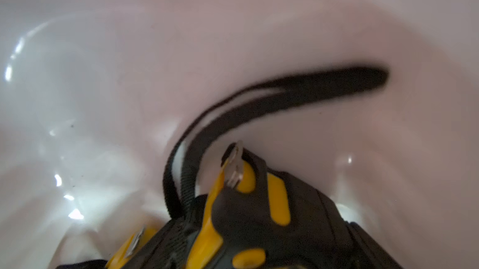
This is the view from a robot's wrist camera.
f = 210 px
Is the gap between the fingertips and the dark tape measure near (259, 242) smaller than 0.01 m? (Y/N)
N
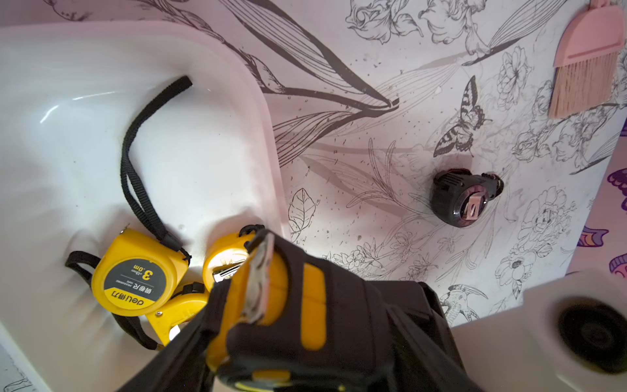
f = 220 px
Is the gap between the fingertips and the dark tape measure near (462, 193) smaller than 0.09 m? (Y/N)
N
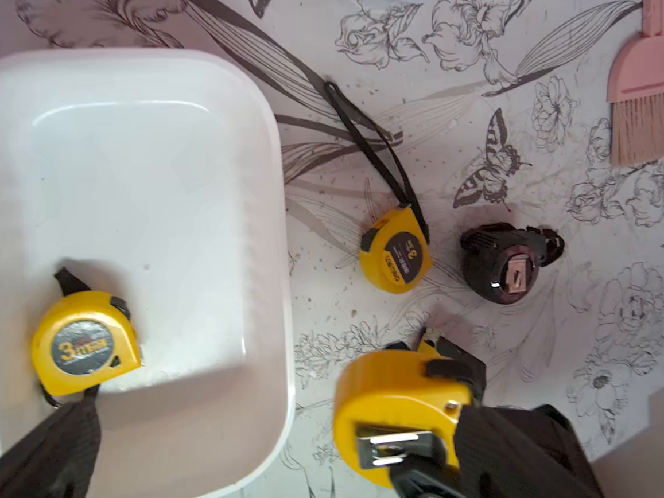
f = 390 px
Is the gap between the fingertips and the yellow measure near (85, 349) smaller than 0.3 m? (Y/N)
Y
